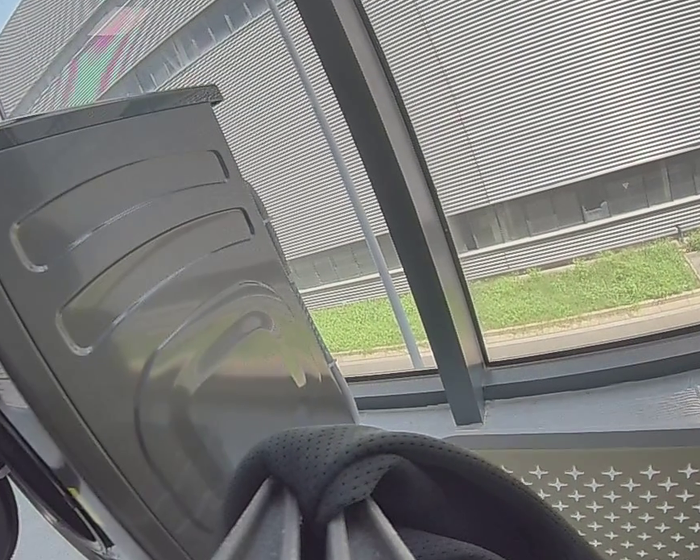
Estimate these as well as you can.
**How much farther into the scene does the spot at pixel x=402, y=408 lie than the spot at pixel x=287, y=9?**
32 cm.

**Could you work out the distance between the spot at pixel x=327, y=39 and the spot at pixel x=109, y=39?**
76 cm.

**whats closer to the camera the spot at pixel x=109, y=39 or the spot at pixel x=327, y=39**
The spot at pixel x=327, y=39.

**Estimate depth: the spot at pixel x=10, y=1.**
104 cm.

